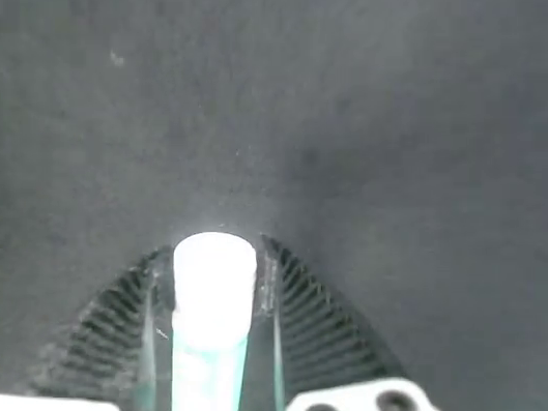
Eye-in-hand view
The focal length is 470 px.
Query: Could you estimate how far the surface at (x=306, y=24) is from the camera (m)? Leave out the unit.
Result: 0.161
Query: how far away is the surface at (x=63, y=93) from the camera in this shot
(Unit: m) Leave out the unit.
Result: 0.159
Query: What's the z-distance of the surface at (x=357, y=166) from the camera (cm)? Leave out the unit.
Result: 17.9
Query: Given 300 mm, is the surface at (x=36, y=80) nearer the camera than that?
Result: Yes
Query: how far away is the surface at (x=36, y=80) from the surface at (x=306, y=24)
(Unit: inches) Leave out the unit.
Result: 3.7
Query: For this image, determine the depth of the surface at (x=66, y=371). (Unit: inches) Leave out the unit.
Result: 3.3
